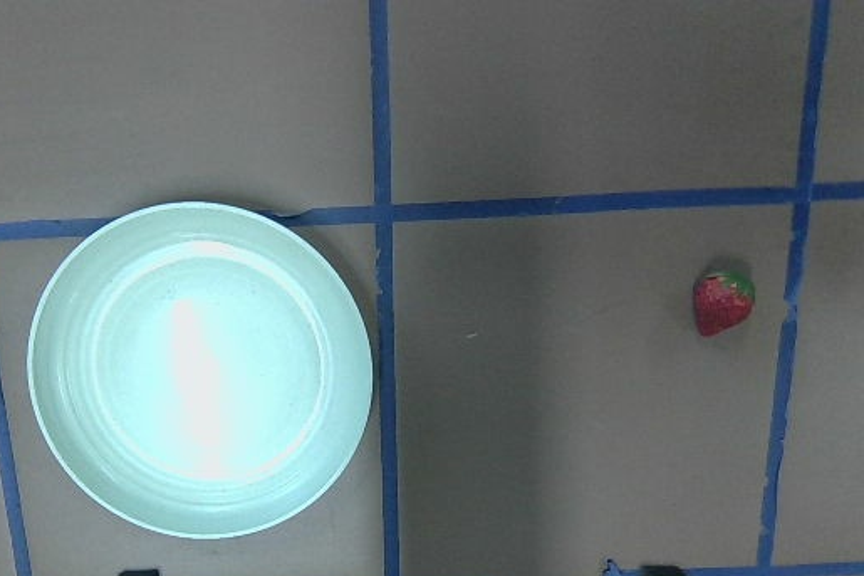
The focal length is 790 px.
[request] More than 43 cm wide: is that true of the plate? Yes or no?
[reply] no
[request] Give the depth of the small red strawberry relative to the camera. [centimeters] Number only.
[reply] 43.4
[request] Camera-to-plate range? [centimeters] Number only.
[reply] 46.5
